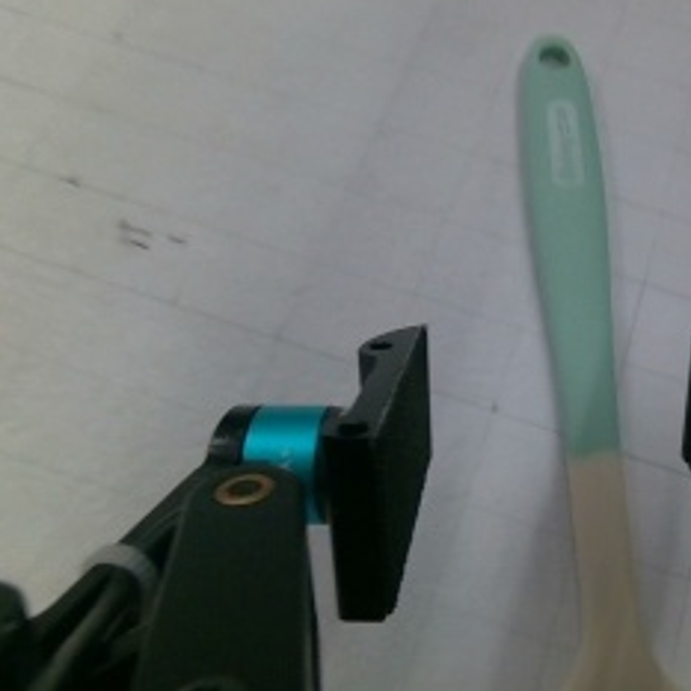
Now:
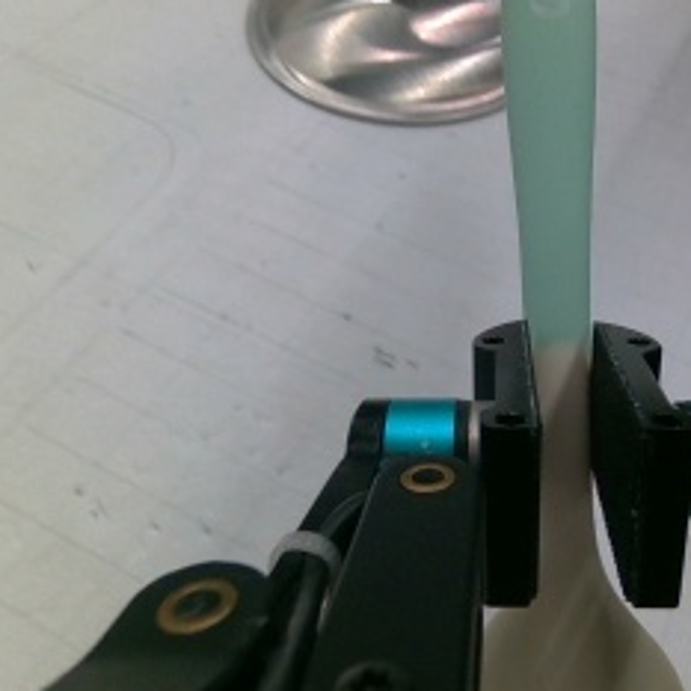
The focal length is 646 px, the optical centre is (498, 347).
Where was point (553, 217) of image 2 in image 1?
moved
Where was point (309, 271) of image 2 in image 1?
[10, 117]
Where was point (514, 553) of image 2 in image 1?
on the gripper
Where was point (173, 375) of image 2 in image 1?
out of view
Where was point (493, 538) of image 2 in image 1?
on the gripper
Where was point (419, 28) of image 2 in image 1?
out of view
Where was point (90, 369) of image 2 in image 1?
out of view
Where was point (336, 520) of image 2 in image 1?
on the gripper
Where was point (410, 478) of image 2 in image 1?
on the gripper
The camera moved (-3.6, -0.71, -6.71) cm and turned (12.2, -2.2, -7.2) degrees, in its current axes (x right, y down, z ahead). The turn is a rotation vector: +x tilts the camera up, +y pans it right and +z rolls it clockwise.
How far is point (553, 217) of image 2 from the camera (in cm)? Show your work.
Same point in image 1: it moved, so can't triangulate
Depth by eye ≈ 9.7 cm
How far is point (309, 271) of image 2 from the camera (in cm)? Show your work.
Same point in image 1: (10, 117)
Lens distortion: small
With the camera's turn undone = (10, 117) rotated by (-12.2, 2.2, 7.2) degrees = (96, 215)
Disparity in x = 96 - 309 = -213 px
Pixels from centre = 96 - 498 = -402 px
Depth = (focal length * move right - pixels from centre * move ahead) / disparity = (646 * (-3.6) - (-402) * (-6.71)) / (-213) = (-2325.6 - 2697.42) / (-213) = -5023.02 / (-213) = 23.6 cm
